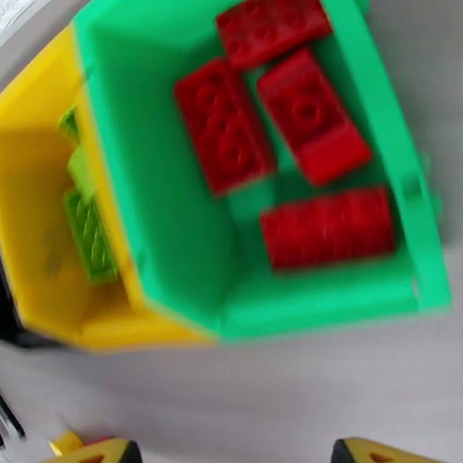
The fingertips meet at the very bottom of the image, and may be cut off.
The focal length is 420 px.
how much distance between gripper fingers and the yellow bin at pixel (24, 247)
Options: 6.6 cm | 9.9 cm | 14.6 cm | 21.7 cm

21.7 cm

What's the straight-line gap from fingertip to the green bin at pixel (148, 150)?
Options: 6.8 cm | 4.8 cm | 14.0 cm | 9.8 cm

14.0 cm

